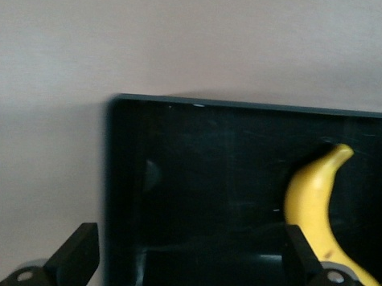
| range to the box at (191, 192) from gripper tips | 169 mm |
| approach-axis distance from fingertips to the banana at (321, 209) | 136 mm |
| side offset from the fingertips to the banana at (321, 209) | right 118 mm |
